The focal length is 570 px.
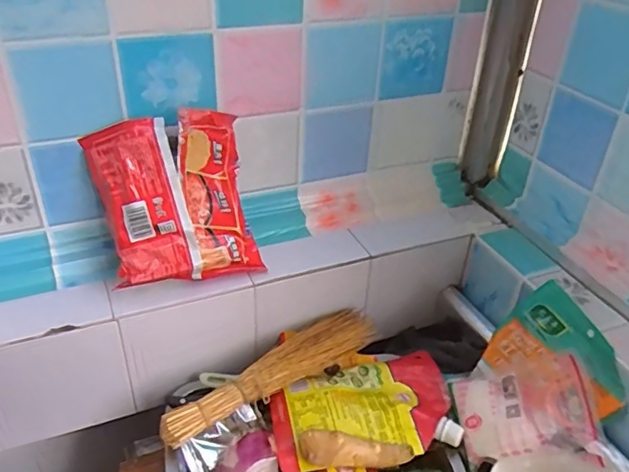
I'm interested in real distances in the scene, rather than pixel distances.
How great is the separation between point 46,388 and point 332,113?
0.446 metres

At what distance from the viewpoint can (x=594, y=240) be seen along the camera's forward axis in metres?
0.678

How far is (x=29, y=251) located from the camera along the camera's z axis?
0.629 m

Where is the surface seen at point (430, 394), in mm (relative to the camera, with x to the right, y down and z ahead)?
(131, 179, 647)

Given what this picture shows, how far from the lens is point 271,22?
62.7cm

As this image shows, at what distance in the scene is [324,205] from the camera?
29.62 inches

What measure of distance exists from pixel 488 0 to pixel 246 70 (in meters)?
0.313

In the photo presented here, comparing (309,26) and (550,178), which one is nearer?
(309,26)

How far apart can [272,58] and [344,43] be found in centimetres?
8.7

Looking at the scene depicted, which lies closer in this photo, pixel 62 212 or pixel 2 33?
pixel 2 33

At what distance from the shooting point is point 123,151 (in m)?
0.576

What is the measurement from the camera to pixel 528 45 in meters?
0.709

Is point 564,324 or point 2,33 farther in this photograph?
point 564,324

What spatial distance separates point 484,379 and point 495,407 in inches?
1.55

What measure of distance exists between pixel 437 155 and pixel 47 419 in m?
0.583

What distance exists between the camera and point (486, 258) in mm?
732

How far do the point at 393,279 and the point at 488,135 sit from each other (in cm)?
24.0

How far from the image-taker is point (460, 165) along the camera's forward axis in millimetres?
811

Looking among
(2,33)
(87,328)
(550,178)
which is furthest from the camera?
(550,178)

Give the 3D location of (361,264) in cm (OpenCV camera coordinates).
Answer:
(5.7, 3.5, 69.0)

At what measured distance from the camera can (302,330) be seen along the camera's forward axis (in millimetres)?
697

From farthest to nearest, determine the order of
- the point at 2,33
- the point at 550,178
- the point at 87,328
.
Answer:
the point at 550,178 → the point at 87,328 → the point at 2,33

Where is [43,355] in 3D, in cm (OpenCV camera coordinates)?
(-27.6, 12.1, 58.2)
